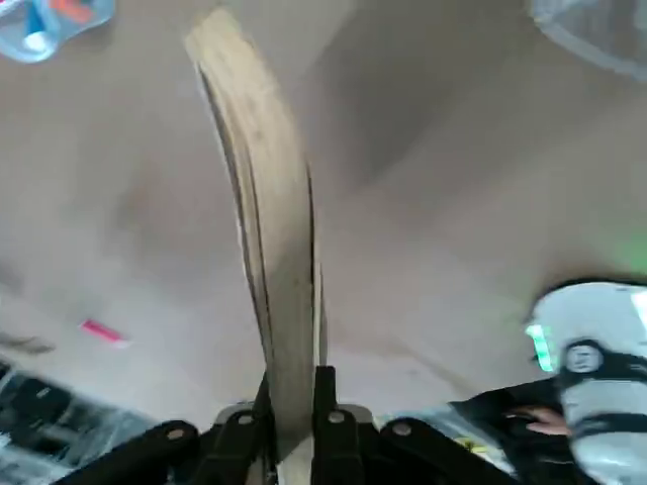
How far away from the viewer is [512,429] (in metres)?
1.268

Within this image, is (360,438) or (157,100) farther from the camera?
(157,100)

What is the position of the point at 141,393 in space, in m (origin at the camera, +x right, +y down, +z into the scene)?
(-0.651, 0.530, 1.378)

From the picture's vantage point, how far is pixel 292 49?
0.409 metres

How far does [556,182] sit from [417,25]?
24.4 cm

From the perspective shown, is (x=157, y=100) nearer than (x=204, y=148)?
Yes

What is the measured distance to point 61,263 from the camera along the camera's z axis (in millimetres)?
843

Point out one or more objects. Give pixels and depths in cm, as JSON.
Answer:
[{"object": "book", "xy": [261, 218], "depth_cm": 11.5}]

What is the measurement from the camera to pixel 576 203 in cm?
47.0

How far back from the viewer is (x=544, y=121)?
40.8 cm

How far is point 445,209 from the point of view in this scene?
1.703ft

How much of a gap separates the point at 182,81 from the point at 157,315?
0.625 m

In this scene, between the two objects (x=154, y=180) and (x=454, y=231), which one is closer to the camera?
(x=454, y=231)

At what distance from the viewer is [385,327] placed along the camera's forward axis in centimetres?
75.4

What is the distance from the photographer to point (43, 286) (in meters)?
0.941

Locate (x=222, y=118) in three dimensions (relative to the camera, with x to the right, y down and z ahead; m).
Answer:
(-0.028, -0.035, 0.109)

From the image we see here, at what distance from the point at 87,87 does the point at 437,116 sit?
440mm

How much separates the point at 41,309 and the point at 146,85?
0.864 m
